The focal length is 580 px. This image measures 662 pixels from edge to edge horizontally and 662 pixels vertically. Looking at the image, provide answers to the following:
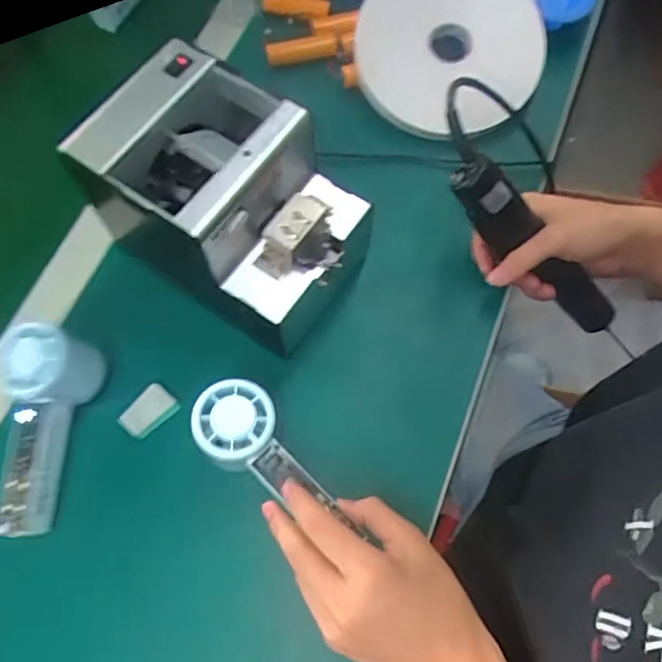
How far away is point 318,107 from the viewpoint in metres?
0.52

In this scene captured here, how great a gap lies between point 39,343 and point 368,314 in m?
0.26

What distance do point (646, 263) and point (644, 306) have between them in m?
0.82

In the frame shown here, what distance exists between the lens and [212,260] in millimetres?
411

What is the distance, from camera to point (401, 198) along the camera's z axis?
54.8cm

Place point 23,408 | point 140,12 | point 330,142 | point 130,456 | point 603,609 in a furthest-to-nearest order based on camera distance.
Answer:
point 140,12 → point 330,142 → point 130,456 → point 23,408 → point 603,609

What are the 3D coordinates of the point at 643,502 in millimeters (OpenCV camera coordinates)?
(154, 85, 288)

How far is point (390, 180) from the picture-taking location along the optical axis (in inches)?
21.77

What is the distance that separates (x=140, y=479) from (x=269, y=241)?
0.741 ft

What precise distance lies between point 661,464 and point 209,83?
379 millimetres

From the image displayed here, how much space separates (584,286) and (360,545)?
29.2cm

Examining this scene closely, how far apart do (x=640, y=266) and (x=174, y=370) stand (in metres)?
0.39

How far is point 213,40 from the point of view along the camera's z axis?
0.70 metres

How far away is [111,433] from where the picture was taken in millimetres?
474

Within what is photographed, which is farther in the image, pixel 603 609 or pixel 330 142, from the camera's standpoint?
pixel 330 142

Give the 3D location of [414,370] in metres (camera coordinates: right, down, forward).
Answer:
(0.072, 0.034, 0.506)

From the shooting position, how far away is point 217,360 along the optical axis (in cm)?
47.8

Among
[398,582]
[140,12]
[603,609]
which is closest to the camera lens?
[603,609]

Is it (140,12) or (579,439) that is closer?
(579,439)

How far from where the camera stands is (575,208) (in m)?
0.46

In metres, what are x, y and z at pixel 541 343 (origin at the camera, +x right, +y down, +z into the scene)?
(0.444, 0.026, 1.233)

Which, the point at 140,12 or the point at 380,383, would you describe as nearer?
the point at 380,383

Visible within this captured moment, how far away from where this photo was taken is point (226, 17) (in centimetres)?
60.2
